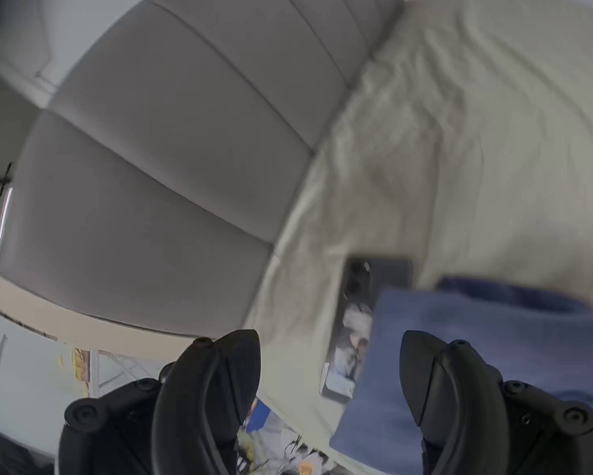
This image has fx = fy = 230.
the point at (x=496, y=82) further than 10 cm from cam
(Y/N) Y
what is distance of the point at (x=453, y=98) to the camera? 22.8 cm
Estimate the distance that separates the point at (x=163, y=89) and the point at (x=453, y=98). 36.6 cm
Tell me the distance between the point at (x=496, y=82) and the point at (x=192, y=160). 42.0 cm
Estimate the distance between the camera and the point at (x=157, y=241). 22.9 cm
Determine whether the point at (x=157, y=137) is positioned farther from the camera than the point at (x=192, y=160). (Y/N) N
